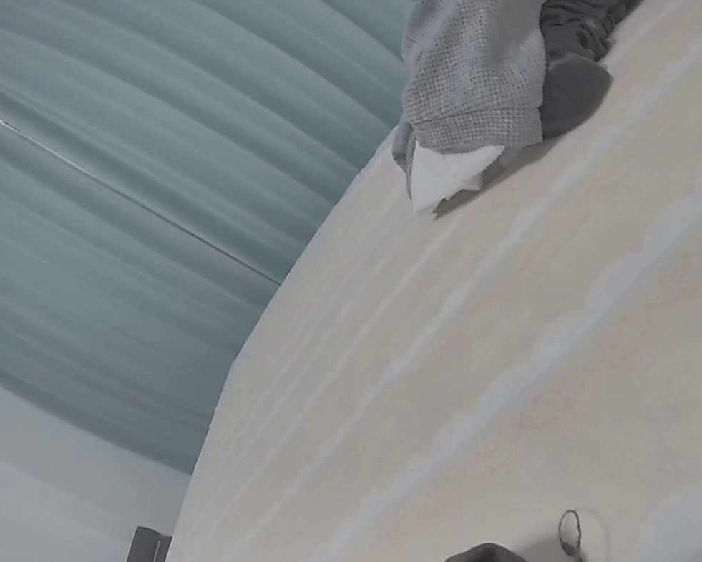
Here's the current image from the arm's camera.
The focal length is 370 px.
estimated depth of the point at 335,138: 147 centimetres
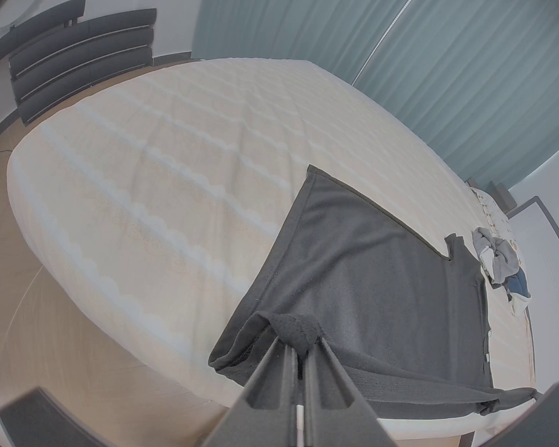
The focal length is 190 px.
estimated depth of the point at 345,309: 19 centimetres
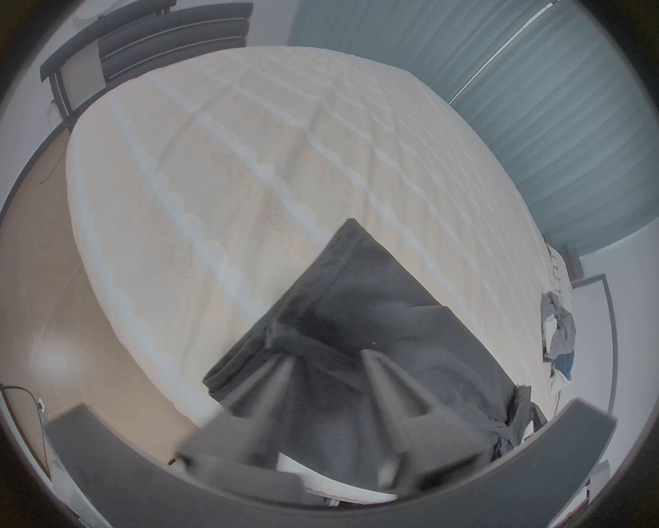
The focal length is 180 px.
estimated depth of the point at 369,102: 26 centimetres
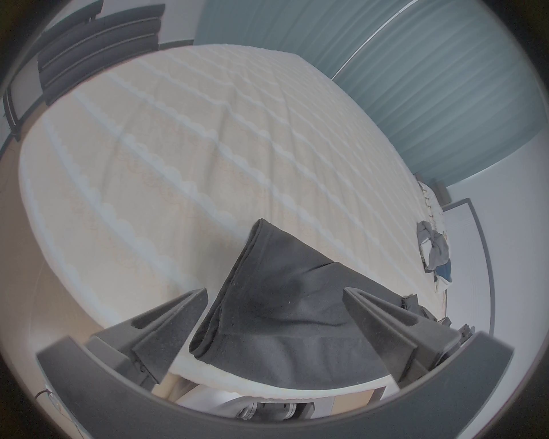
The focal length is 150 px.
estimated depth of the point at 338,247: 23 centimetres
